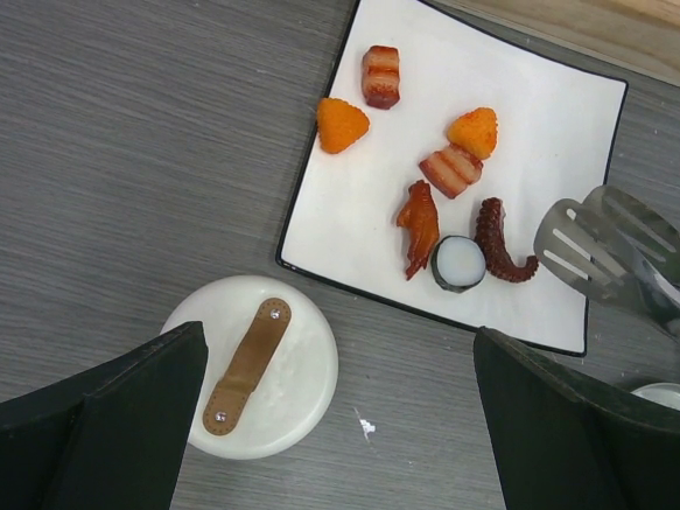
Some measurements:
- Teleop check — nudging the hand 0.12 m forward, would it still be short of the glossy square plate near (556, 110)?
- yep
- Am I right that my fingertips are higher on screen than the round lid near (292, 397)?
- Yep.
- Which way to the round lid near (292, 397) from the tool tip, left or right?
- Hmm, left.
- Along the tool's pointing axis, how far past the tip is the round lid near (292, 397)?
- I'd say 3 cm.
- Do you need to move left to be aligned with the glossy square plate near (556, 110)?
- nope
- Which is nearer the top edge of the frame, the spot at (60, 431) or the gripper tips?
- The gripper tips are nearer the top of the frame than the spot at (60, 431).
